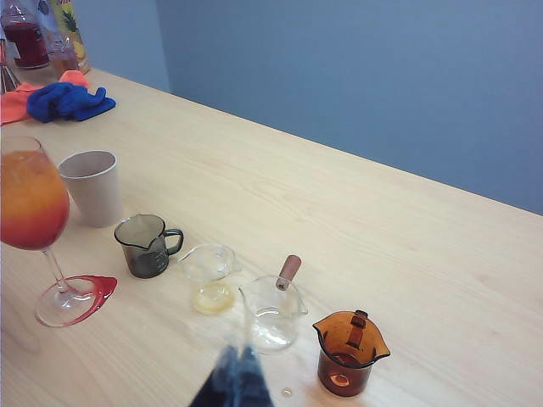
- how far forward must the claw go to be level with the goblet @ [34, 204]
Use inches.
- 9.0 in
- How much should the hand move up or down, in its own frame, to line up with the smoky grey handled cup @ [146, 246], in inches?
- 8.2 in down
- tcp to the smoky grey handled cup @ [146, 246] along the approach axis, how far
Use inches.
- 12.1 in
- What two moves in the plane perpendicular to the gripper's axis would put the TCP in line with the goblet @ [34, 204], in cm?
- 21.3 cm left; 10.2 cm down
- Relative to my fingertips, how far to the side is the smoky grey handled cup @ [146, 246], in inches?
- 6.1 in left
